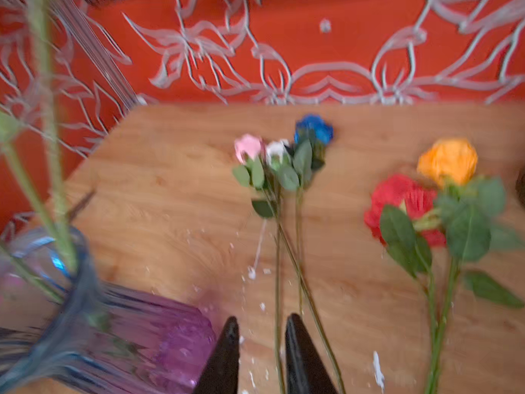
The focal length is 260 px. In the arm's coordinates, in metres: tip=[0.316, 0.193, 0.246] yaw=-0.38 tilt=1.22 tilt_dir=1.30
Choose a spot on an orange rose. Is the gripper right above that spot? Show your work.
Orange rose: at (450, 161)
Going straight down, the gripper lands at: (327, 391)
Gap right in the image ≈ 0.200 m
Gap up in the image ≈ 0.213 m
Image right, in the arm's axes = (cos(yaw), sin(yaw)) = (cos(-0.38), sin(-0.38)) = (0.929, -0.371)
Image up, in the arm's axes = (-sin(yaw), cos(yaw)) = (0.371, 0.929)
Move = gap right · image right + gap up · image up = 0.200 · (0.929, -0.371) + 0.213 · (0.371, 0.929) = (0.265, 0.124) m
Target = tip + move = (0.316, 0.193) + (0.265, 0.124) = (0.581, 0.317) m
Length of the move = √(0.265² + 0.124²) = 0.293 m
Lined up (within 0.02 m)? 0.293 ≥ 0.02, so no
